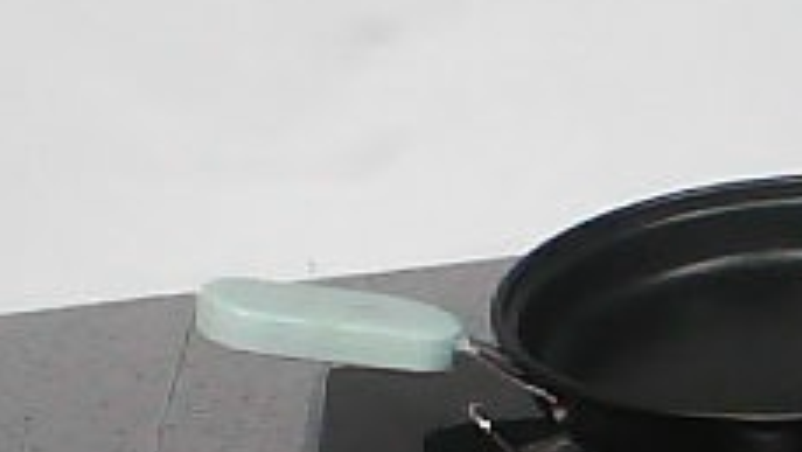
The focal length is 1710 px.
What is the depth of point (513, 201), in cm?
74.0
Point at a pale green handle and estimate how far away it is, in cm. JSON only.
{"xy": [320, 324], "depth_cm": 41.5}
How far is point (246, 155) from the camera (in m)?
0.720
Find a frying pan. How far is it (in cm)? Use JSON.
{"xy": [793, 331], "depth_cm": 50.5}
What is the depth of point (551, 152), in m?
0.730
